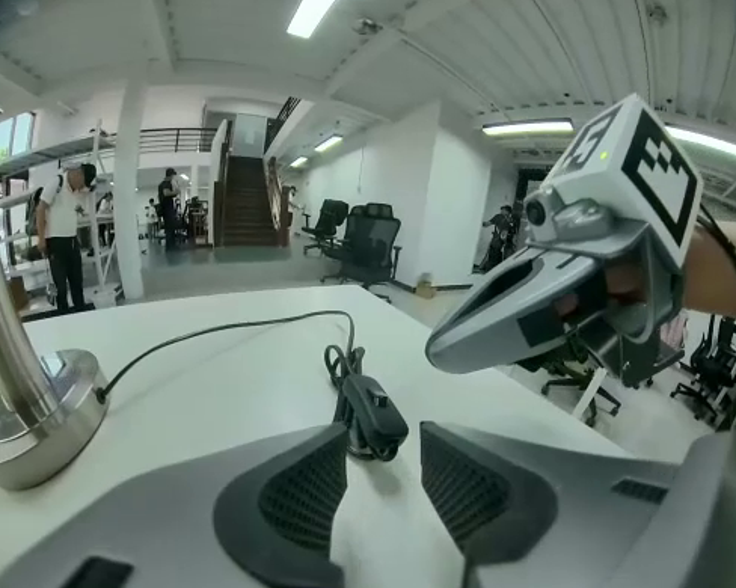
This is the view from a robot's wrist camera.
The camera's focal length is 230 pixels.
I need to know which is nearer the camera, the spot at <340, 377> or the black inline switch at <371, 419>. The black inline switch at <371, 419>.
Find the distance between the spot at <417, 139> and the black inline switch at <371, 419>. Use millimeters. 3794 mm.
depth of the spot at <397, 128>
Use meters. 3.305 m.
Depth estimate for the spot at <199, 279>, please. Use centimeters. 286.9 cm.
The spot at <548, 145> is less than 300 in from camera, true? Yep.
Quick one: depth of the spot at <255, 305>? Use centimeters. 36.2 cm.
